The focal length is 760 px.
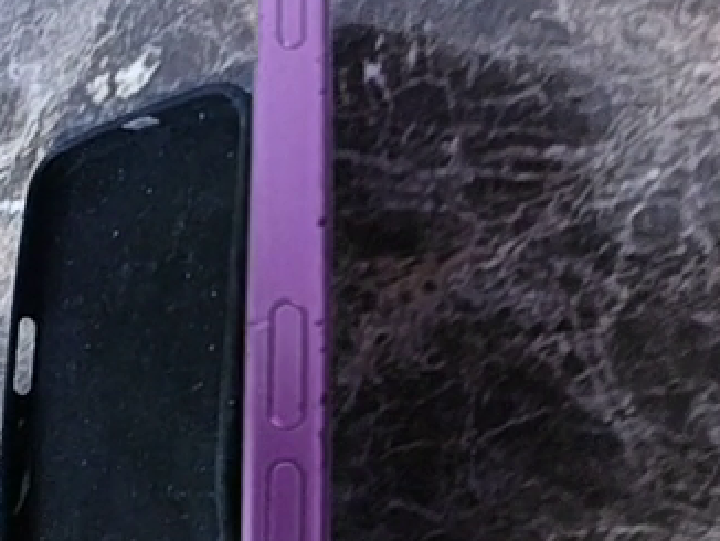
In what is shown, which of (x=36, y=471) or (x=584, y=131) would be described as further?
(x=36, y=471)

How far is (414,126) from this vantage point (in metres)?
0.137

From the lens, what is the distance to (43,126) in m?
0.205

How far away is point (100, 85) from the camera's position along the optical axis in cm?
19.3

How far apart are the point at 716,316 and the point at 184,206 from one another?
4.09 inches

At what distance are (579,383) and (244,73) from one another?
3.91 inches

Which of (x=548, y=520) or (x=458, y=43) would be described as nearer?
(x=548, y=520)

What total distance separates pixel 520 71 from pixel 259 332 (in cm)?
8.0

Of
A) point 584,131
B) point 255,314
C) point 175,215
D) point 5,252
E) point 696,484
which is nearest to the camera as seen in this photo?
point 255,314

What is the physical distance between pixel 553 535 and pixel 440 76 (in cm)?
8.2

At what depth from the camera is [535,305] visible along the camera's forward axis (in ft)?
0.386

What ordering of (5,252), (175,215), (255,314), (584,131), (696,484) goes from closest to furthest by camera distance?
(255,314)
(696,484)
(584,131)
(175,215)
(5,252)

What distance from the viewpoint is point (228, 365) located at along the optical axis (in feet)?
0.449

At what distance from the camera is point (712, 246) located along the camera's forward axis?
0.344ft

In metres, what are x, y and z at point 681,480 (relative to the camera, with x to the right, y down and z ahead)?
(0.047, 0.029, 0.100)

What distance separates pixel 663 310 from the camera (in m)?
0.107

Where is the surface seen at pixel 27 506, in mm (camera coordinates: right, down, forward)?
(-80, 57, 164)

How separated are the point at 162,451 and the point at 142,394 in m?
0.013

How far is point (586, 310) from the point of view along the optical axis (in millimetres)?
113

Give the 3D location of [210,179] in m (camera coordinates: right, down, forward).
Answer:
(-0.030, -0.019, 0.151)

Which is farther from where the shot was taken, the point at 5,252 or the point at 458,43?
the point at 5,252

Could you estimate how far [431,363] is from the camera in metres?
0.125
